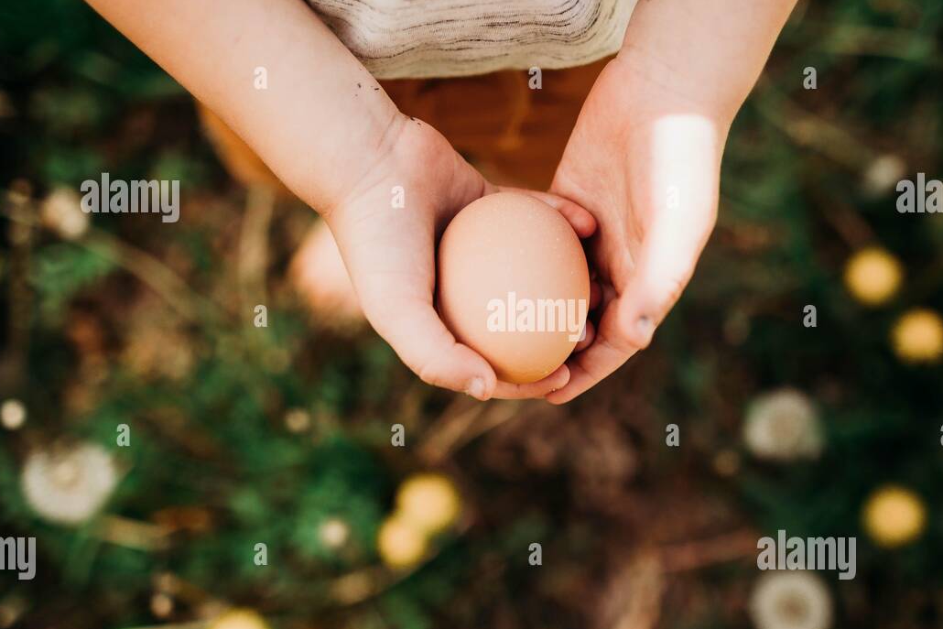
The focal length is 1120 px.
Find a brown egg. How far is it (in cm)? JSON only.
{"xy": [513, 285], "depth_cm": 32.5}
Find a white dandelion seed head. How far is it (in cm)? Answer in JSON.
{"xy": [69, 482], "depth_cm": 50.5}
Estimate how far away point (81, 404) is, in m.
0.538
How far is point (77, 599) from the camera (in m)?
0.515
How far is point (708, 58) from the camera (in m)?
0.322
